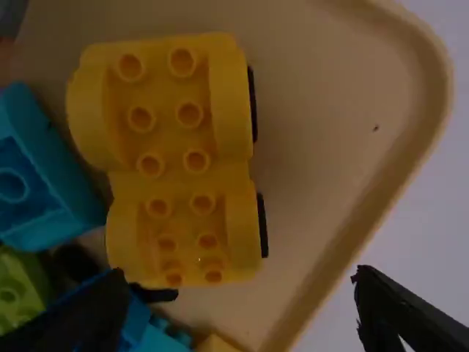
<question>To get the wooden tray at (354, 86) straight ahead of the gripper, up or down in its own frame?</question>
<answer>up</answer>
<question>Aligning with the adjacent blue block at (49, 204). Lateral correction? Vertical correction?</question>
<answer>left: 0.072 m / up: 0.017 m</answer>
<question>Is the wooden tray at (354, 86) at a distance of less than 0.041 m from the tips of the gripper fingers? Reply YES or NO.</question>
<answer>NO</answer>
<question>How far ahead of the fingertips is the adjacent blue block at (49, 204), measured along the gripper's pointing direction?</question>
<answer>0.021 m</answer>
